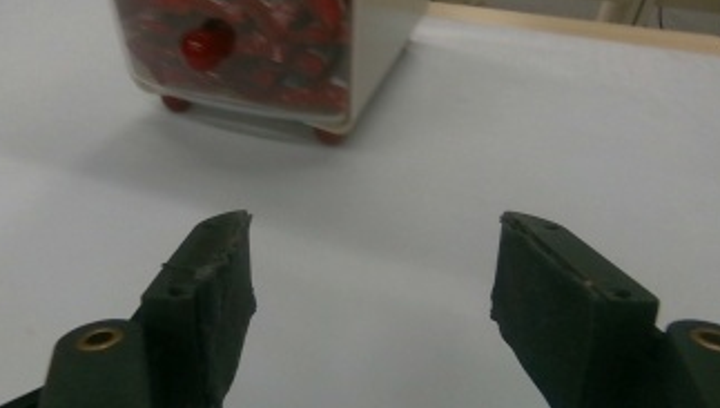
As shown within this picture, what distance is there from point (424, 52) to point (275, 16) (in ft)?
0.52

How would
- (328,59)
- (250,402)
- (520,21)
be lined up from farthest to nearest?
(520,21)
(328,59)
(250,402)

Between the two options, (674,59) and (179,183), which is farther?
(674,59)

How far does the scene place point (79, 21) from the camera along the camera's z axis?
36.4cm

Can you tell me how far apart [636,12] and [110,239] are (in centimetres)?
161.4

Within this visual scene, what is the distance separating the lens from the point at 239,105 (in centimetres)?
23.0

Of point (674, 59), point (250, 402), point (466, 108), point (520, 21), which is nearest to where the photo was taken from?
point (250, 402)

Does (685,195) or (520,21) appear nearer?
(685,195)

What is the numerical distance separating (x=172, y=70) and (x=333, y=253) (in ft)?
0.40

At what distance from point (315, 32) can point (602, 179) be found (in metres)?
0.15

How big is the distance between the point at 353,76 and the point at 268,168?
0.201 feet

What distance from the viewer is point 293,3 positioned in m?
0.20

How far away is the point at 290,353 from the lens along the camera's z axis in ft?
0.53

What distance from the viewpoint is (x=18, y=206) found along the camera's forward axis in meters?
0.21

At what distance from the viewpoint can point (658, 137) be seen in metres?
0.27

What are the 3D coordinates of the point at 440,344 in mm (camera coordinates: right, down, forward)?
(27, 48, 166)

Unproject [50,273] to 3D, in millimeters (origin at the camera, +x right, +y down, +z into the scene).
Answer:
(-121, 27, 181)

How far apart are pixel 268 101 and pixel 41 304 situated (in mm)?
125

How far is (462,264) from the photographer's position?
0.19 metres

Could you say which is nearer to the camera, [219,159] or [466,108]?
[219,159]

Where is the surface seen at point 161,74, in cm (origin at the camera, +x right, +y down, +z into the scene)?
(-9.8, -6.4, 23.5)

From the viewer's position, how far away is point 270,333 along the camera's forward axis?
0.545ft

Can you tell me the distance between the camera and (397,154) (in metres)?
0.25
